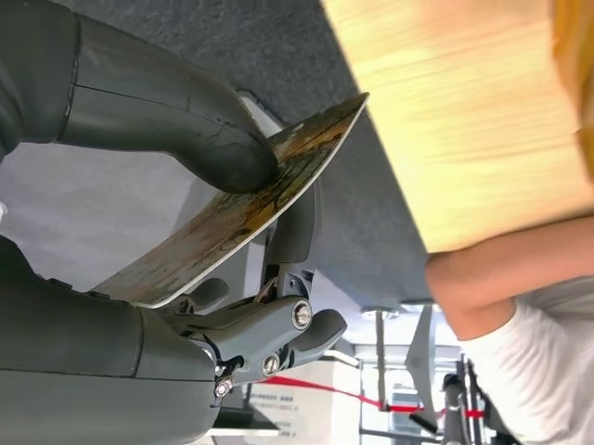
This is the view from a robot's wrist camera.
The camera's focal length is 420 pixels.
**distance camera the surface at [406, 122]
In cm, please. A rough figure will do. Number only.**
32

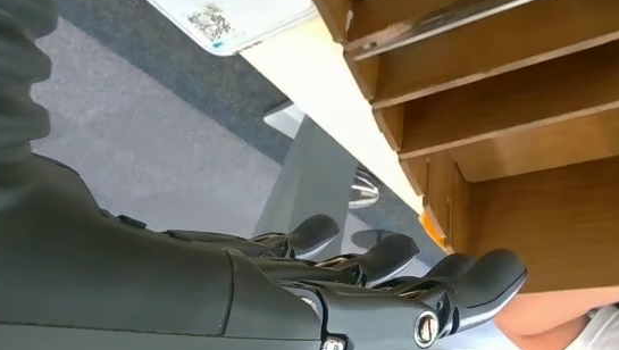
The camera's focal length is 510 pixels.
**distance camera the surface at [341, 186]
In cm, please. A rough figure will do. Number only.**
145

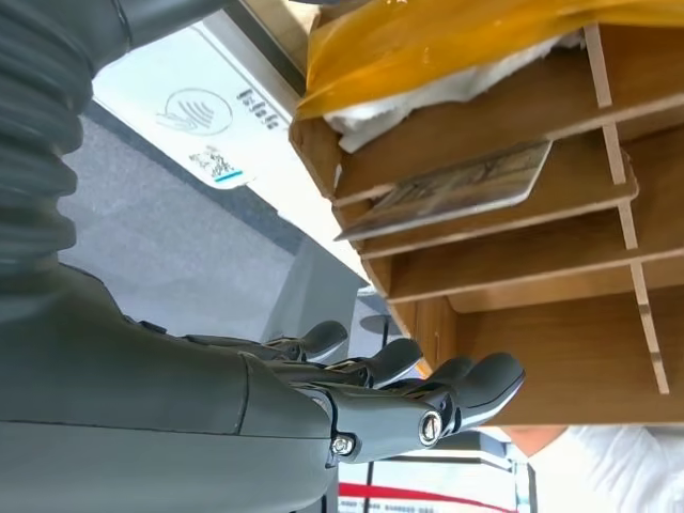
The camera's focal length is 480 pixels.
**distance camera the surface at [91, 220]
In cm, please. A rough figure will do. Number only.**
183

